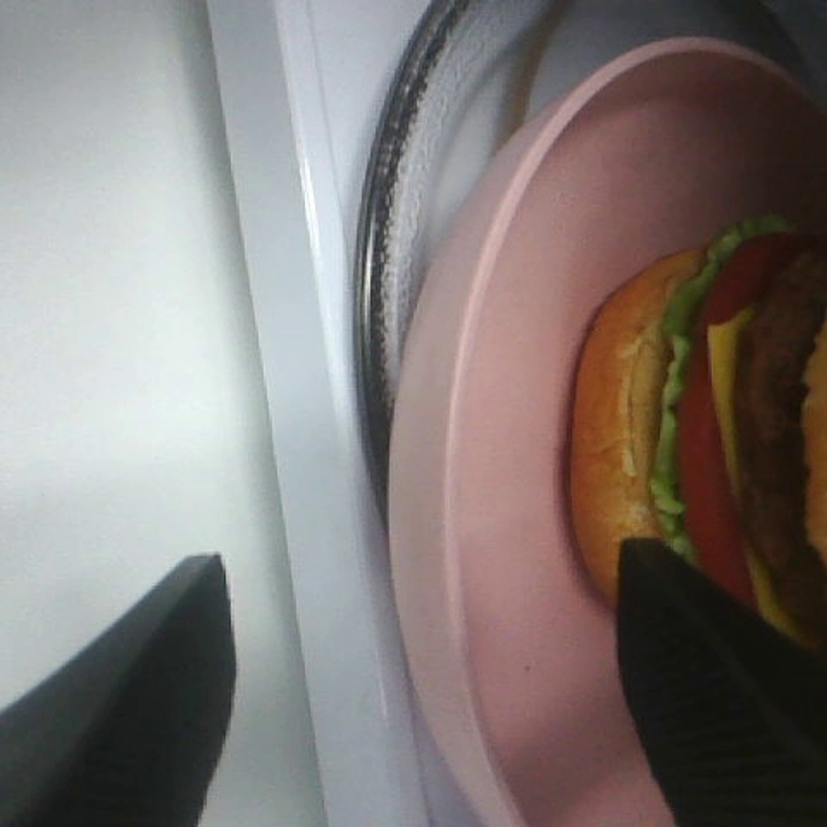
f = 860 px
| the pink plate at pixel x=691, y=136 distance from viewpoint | 223 millimeters |
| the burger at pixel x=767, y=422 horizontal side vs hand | Right |
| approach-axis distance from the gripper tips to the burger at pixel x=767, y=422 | 54 millimeters |
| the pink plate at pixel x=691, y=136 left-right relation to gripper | Right |
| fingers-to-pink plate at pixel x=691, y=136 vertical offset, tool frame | Up by 52 millimeters |
